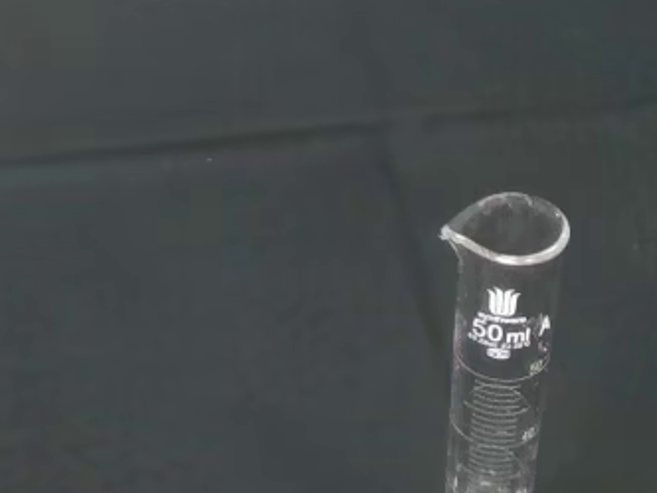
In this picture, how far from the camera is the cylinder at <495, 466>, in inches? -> around 14.0 inches
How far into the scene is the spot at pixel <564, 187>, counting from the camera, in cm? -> around 63.8 centimetres
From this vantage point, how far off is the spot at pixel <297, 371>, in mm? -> around 543 millimetres
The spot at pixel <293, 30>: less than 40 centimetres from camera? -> no
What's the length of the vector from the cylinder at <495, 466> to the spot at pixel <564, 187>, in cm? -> around 30.6 centimetres
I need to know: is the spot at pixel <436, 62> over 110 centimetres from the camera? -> no
